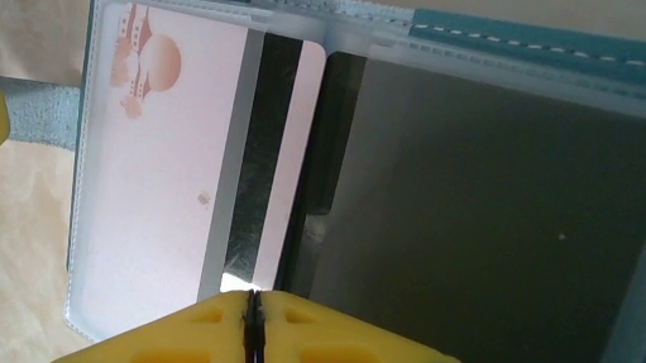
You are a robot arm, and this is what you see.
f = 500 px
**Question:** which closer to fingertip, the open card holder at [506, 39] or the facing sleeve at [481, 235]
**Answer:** facing sleeve

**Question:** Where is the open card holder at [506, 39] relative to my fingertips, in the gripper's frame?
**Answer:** right by 0.039 m, up by 0.051 m, forward by 0.007 m

